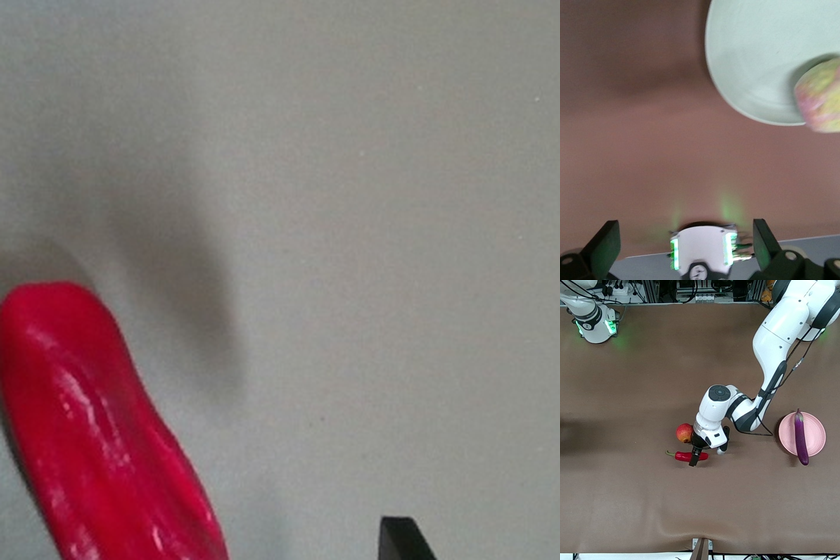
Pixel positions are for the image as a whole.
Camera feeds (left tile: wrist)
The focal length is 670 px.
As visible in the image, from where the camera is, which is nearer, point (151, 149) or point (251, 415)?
point (151, 149)

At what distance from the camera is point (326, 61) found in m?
0.166

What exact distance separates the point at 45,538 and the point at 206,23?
130 millimetres

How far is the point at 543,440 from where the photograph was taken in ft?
0.846

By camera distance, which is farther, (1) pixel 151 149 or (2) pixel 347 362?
(2) pixel 347 362

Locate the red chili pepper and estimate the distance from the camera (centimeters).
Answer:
(118, 484), 13.8 centimeters

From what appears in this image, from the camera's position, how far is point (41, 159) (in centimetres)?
13.8

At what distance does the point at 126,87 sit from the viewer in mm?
143

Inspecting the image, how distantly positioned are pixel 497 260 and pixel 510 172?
2.8cm

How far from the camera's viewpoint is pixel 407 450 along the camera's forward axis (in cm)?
22.2

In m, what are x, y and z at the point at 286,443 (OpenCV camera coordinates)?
(0.001, 0.048, 0.195)

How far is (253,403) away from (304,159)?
0.067m

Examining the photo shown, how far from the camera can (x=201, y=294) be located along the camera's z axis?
167 millimetres

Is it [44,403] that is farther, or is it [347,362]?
[347,362]

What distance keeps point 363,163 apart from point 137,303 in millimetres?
70

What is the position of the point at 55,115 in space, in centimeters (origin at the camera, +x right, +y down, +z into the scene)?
(-4.7, -3.4, 13.7)

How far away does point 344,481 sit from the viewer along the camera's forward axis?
21.1 cm

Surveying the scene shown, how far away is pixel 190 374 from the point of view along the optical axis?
0.172 meters
